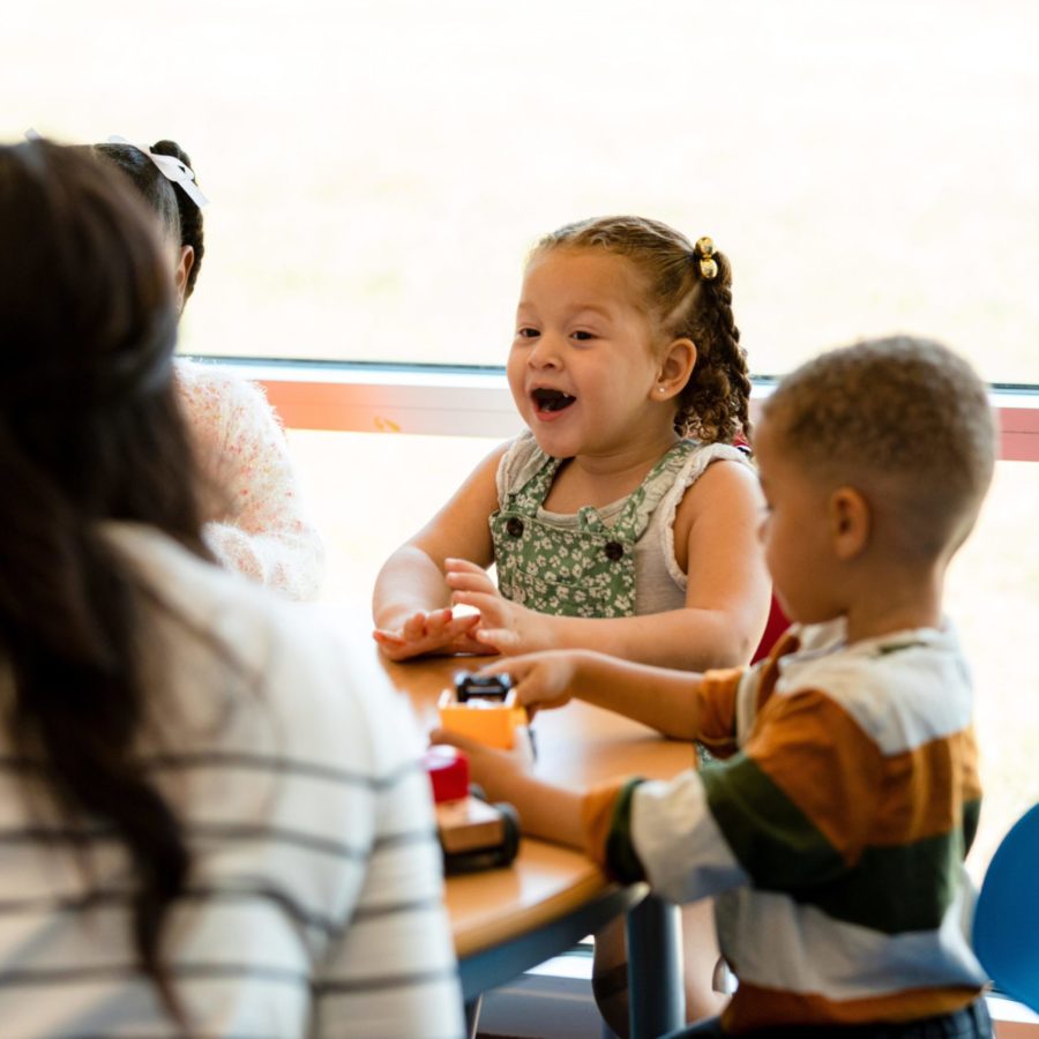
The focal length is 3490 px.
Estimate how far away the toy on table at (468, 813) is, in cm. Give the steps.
Opposite edges: (448, 745), (470, 873)
Physical span ≈ 9.5 cm
Span in the image = sqrt((470 - 448)^2 + (873 - 745)^2) = 130 px
Distance = focal length * physical span / span in the image = 3490 * 9.5 / 130 = 255.0 cm
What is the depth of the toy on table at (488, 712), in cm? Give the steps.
Opposite edges: (437, 714), (528, 714)
Physical span ≈ 7.0 cm
Span in the image = 528 - 437 = 91 px
Distance = focal length * physical span / span in the image = 3490 * 7.0 / 91 = 268.5 cm
